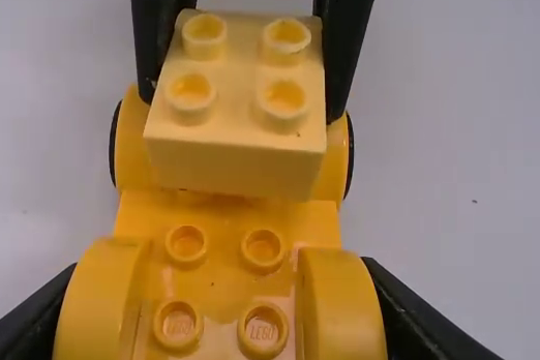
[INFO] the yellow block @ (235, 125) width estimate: 3.3 cm.
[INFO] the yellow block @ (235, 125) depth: 7.6 cm.
